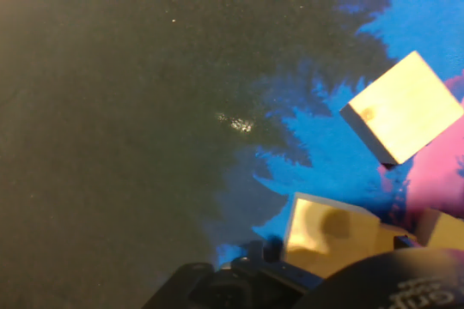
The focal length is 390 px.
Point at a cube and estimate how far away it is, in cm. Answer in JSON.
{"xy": [403, 111], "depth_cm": 23.6}
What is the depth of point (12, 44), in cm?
29.4
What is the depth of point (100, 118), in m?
0.29
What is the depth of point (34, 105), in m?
0.29
